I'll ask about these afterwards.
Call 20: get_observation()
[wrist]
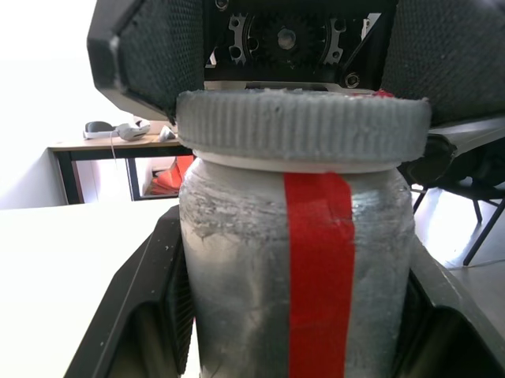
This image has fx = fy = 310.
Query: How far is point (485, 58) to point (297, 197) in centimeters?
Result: About 4.2 cm, straight-line.
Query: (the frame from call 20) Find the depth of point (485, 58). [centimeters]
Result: The depth is 5.6 cm.
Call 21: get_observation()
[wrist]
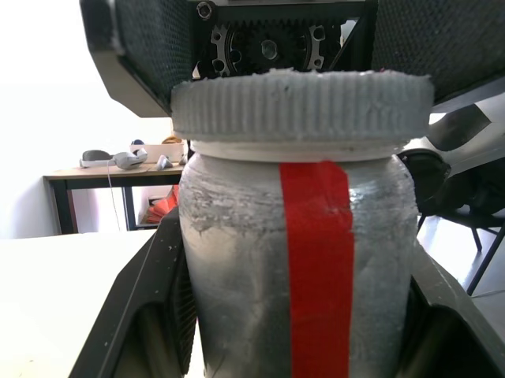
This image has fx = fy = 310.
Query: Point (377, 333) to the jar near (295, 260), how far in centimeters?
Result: Straight line: 2.3 cm.
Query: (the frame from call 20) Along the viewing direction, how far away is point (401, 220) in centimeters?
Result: It's 6.0 cm away.
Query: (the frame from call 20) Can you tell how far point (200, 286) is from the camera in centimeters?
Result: Estimated at 6.4 cm.
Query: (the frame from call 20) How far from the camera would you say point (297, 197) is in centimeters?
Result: I'd say 5.7 cm.
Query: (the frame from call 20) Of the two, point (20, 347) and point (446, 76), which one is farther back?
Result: That would be point (20, 347).
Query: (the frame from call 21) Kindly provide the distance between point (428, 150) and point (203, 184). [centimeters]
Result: About 24.3 cm, straight-line.
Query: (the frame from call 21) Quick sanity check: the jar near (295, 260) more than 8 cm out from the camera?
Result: No.
